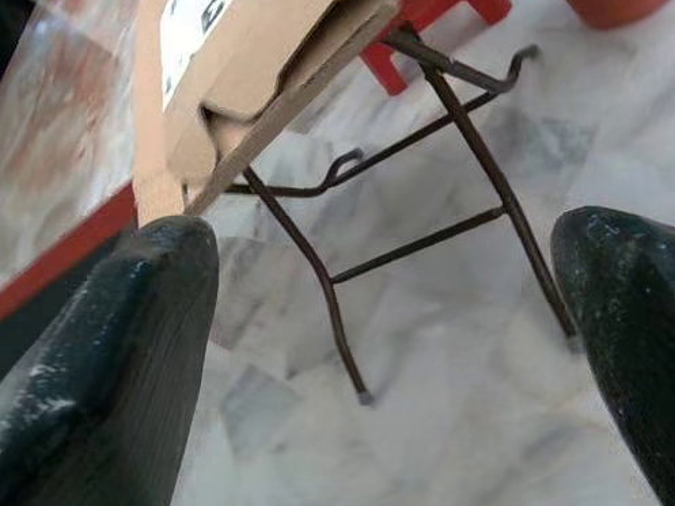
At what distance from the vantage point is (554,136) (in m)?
1.01

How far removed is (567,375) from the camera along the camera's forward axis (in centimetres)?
83.4

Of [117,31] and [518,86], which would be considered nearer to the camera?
[117,31]

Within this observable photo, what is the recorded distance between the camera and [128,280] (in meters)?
0.07

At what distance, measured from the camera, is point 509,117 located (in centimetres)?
110.5

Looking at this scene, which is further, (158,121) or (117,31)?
(117,31)

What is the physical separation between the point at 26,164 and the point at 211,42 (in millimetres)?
292

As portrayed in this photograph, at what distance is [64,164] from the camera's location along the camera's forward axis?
37.2cm

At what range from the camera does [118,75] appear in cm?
35.7

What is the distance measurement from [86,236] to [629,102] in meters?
0.92

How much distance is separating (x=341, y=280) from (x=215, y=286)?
3.083 feet

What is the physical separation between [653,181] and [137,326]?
959 mm

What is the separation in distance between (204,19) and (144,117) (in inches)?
2.32

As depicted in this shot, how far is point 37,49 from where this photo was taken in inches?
25.17

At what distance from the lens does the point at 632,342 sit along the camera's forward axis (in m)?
0.07

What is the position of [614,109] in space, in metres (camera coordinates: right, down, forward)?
(0.478, -0.248, 0.949)

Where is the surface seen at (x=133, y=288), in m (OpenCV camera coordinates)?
(-0.024, 0.004, 0.066)

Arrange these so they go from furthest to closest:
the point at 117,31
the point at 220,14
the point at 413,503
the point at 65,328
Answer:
the point at 413,503, the point at 117,31, the point at 220,14, the point at 65,328

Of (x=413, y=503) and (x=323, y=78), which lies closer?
(x=323, y=78)

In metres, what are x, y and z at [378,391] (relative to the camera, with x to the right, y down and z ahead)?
(0.079, 0.269, 1.063)

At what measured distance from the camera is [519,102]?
1.10 metres

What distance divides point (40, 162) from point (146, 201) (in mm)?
237

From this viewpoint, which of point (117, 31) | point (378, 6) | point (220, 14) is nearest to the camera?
point (378, 6)
